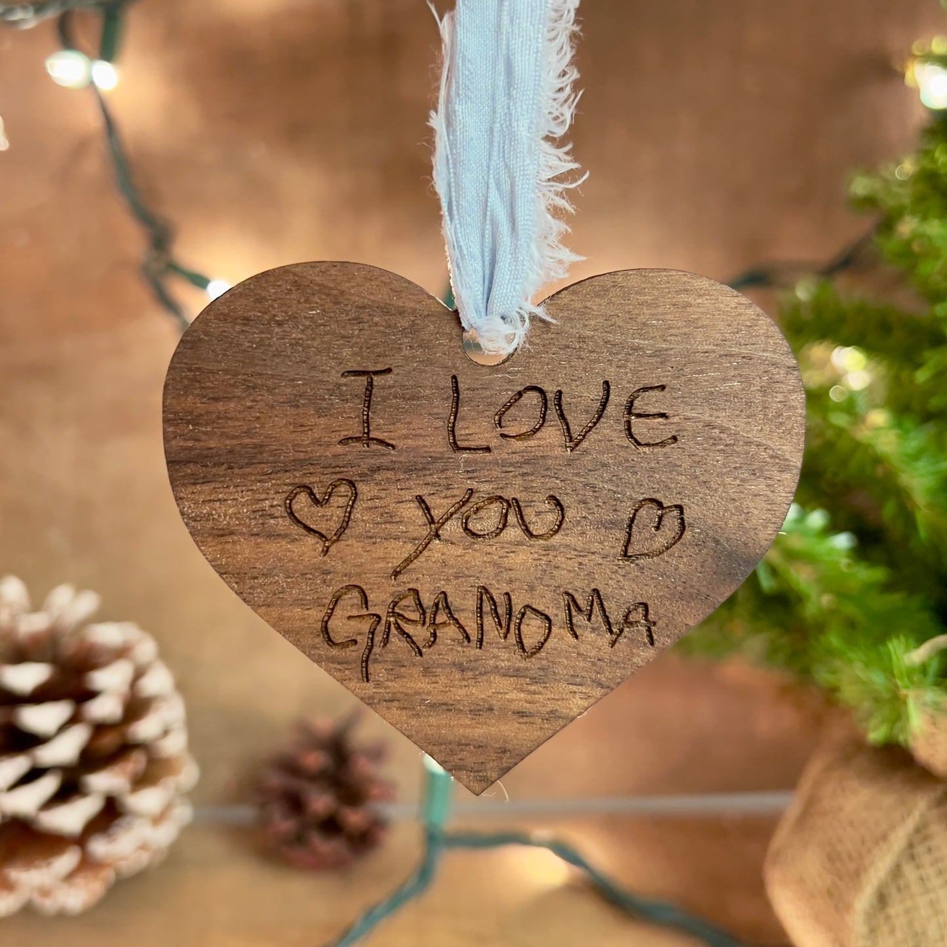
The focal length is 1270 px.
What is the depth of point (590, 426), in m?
0.176
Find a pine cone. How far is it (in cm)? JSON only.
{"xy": [324, 797], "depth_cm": 24.0}
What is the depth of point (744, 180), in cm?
25.2
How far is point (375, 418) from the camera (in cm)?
17.4
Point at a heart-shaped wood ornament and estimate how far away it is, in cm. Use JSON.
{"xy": [482, 486], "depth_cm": 17.7}
